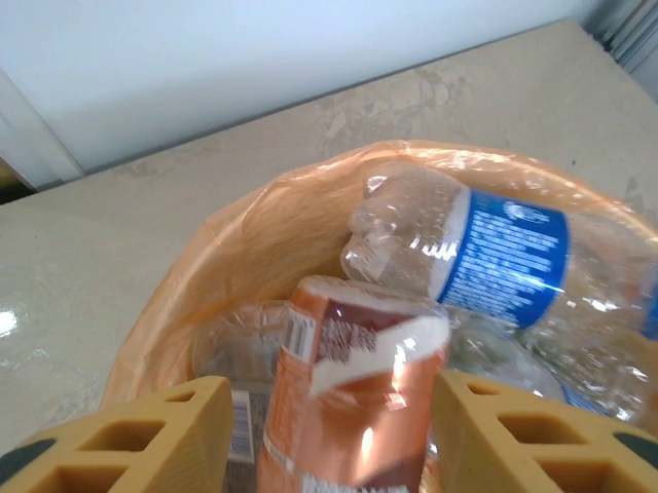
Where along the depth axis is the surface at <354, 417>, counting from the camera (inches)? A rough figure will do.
around 5in

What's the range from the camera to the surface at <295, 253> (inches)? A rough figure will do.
around 9in

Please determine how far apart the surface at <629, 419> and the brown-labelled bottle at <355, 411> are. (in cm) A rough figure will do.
around 16cm

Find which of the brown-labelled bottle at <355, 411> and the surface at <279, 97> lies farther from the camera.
the surface at <279, 97>

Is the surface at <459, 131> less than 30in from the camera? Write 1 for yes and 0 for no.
1

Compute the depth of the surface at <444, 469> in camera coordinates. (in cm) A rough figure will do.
around 9cm

